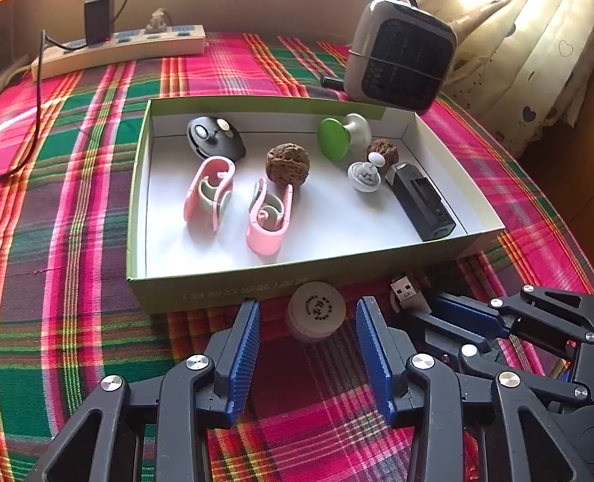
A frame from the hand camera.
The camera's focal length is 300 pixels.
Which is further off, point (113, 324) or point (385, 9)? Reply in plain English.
Point (385, 9), I'd say.

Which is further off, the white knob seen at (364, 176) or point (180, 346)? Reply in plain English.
The white knob seen at (364, 176), I'd say.

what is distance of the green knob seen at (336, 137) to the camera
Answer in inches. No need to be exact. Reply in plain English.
About 8 inches.

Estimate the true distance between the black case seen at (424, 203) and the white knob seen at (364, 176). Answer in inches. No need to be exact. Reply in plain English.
Roughly 2 inches.

